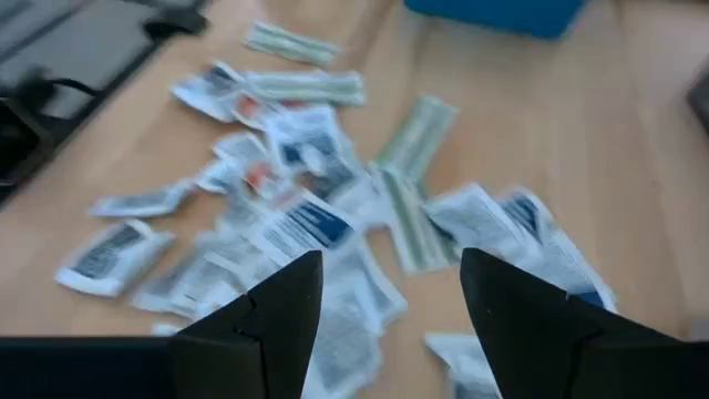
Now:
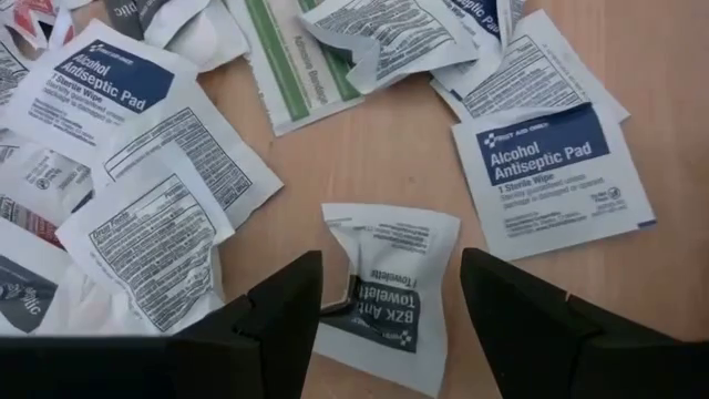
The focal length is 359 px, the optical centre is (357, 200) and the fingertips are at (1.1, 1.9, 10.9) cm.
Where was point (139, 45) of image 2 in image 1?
[331, 208]
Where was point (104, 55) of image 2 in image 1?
[314, 211]
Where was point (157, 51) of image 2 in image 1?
[342, 213]
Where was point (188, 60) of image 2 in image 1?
[359, 221]
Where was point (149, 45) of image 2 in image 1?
[337, 209]
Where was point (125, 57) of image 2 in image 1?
[325, 213]
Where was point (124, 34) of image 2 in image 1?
[323, 201]
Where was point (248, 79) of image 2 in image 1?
[389, 238]
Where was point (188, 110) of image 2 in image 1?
[359, 252]
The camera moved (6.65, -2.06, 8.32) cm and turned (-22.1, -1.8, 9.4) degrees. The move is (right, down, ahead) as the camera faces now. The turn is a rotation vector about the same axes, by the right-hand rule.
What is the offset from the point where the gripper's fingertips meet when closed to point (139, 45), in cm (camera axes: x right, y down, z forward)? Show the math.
Same point in image 1: (331, 208)
Lens distortion: small
Corrected for the turn = (331, 208) rotated by (22.1, 1.8, -9.4) degrees = (331, 68)
Disparity in x = 331 - 139 = 192 px
Pixels from centre = 331 - 357 = -26 px
Depth = (focal length * move right - pixels from centre * move ahead) / disparity = (359 * 6.65 - (-26) * 8.32) / 192 = (2387.35 - (-216.32)) / 192 = 2603.67 / 192 = 13.6 cm
Right of the camera = (x - centre x) * depth / focal length = (139 - 357) * 13.6 / 359 = -8.3 cm
Down from the camera = (y - centre y) * depth / focal length = (45 - 200) * 13.6 / 359 = -5.9 cm
From the fingertips = (right, down, depth) - fingertips = (-8.3, -5.9, 13.6) - (1.1, 1.9, 10.9) = (-9.4, -7.8, 2.7) cm
Between the fingers? no
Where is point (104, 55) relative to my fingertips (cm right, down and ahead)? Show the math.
Same point in image 1: (314, 211)
Lens distortion: small
Corrected for the turn = (314, 211) rotated by (22.1, 1.8, -9.4) degrees = (314, 74)
Disparity in x = 314 - 104 = 210 px
Pixels from centre = 314 - 357 = -43 px
Depth = (focal length * move right - pixels from centre * move ahead) / disparity = (359 * 6.65 - (-43) * 8.32) / 210 = (2387.35 - (-357.76)) / 210 = 2745.11 / 210 = 13.1 cm
Right of the camera = (x - centre x) * depth / focal length = (104 - 357) * 13.1 / 359 = -9.2 cm
Down from the camera = (y - centre y) * depth / focal length = (55 - 200) * 13.1 / 359 = -5.3 cm
From the fingertips = (right, down, depth) - fingertips = (-9.2, -5.3, 13.1) - (1.1, 1.9, 10.9) = (-10.3, -7.2, 2.2) cm
Between the fingers? no
